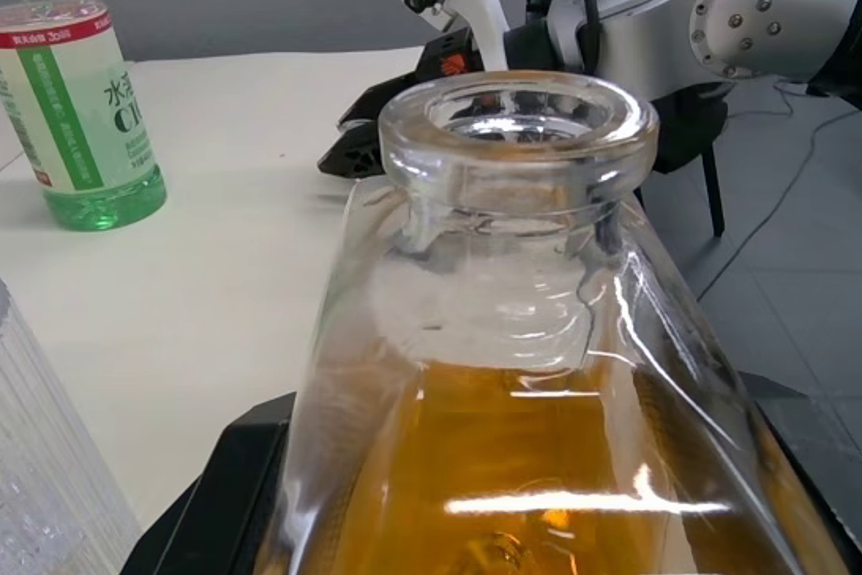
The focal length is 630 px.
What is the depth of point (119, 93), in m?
0.328
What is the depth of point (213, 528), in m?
0.064
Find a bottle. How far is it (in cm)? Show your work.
Location: (38, 19)
Endpoints: (5, 105), (118, 54)
Size in the image = sqrt((118 - 5)**2 + (105 - 54)**2) = 124 px
Real size ~ 6.1 cm
Distance = focal length * real size / size in the image = 630 * 6.1 / 124 = 31.0 cm
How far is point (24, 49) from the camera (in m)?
0.294
